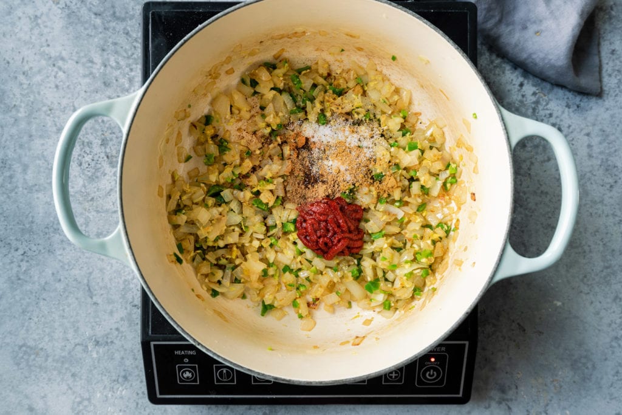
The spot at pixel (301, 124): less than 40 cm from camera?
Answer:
No
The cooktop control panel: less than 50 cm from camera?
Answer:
No
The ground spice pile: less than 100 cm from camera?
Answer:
Yes
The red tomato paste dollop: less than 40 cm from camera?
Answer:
No
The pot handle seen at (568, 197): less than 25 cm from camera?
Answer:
No
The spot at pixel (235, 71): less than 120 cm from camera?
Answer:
Yes
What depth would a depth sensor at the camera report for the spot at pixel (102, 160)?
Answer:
Approximately 70.4 cm.
